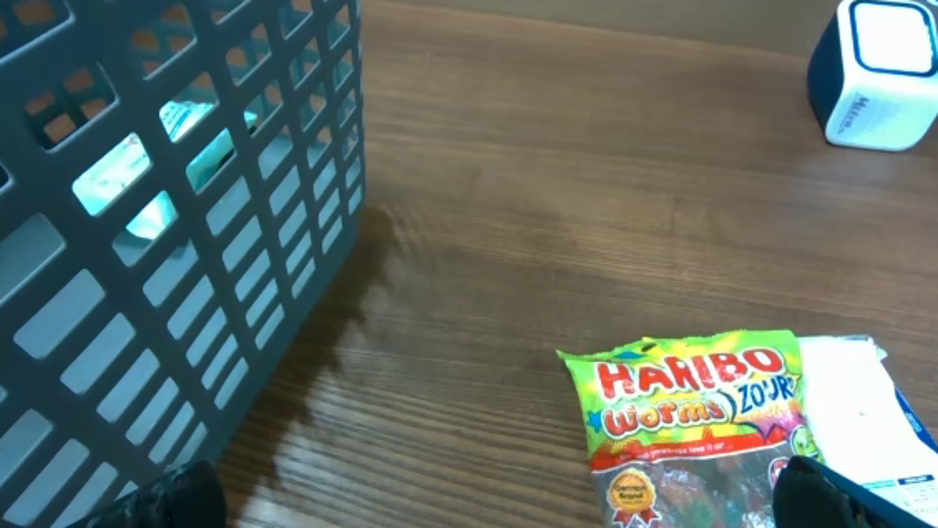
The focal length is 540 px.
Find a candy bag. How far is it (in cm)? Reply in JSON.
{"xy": [698, 432], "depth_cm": 28.2}
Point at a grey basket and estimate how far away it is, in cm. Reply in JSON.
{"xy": [90, 391], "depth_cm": 17.0}
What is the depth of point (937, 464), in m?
0.29
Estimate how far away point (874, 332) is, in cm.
37.2
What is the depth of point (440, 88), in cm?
53.5
